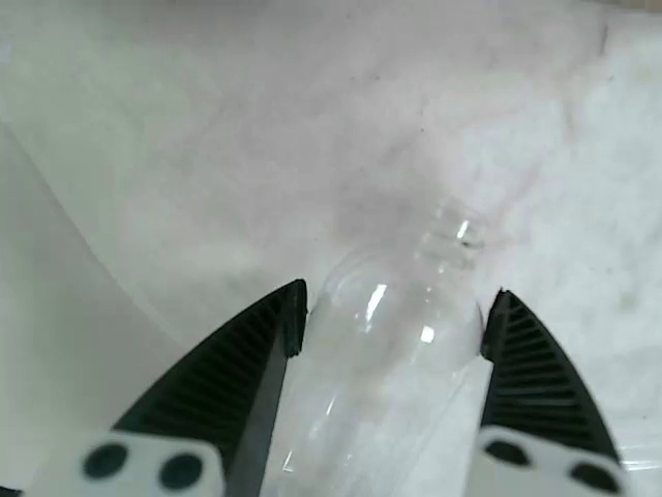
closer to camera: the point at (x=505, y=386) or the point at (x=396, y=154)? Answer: The point at (x=505, y=386).
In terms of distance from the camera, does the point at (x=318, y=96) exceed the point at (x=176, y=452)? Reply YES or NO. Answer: YES.
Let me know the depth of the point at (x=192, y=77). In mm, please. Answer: About 125 millimeters.
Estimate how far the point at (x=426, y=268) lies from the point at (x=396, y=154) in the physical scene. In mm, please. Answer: About 34 millimeters.
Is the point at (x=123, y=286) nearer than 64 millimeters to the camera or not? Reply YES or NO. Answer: NO.
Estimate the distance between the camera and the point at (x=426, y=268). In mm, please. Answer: About 136 millimeters.
